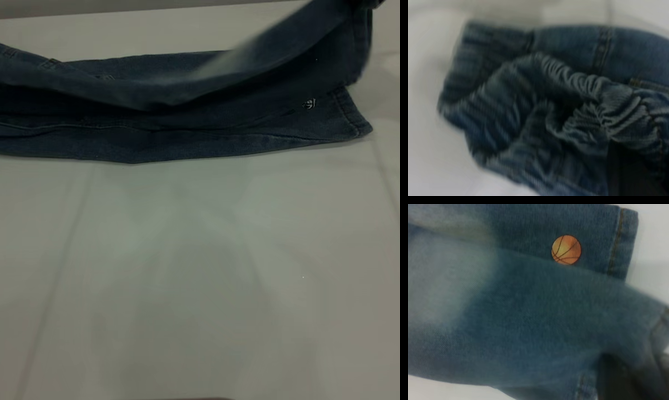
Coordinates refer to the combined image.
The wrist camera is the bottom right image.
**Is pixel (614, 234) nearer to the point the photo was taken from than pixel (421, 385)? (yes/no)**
yes

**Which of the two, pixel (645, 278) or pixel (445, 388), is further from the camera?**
pixel (445, 388)

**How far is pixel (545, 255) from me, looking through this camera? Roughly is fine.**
26 centimetres

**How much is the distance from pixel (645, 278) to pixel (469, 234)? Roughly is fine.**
18 centimetres

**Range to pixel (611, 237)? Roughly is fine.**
25 centimetres

